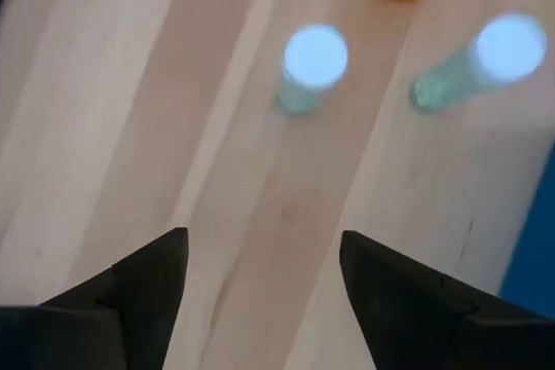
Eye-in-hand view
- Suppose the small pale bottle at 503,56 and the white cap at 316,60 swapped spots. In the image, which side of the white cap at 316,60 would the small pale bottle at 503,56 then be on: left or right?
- Left.
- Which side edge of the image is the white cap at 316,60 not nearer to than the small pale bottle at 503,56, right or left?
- Right.
